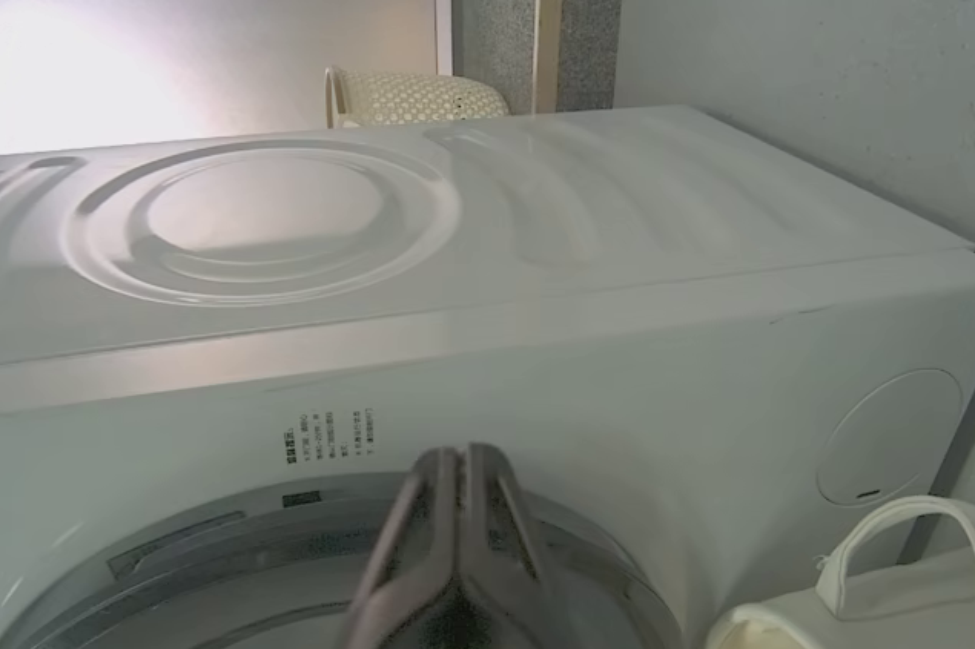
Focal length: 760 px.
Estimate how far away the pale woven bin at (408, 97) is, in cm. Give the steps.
True size ≈ 24.4 cm
Opposite edges: (326, 97), (501, 97)
Size in the image = 501 − 326 = 175 px
Distance = focal length × true size / size in the image = 760 × 24.4 / 175 = 106.0 cm
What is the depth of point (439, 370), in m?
0.398
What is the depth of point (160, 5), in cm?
112.6
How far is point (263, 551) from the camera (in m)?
0.393
